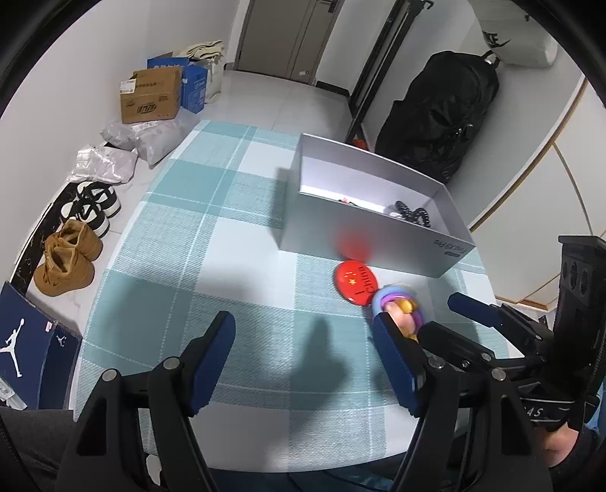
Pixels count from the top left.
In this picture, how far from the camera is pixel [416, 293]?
The depth is 208 millimeters.
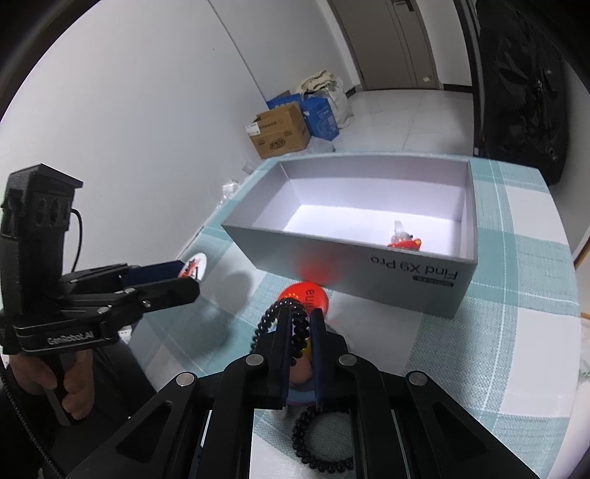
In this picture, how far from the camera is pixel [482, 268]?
The depth is 132 millimeters.
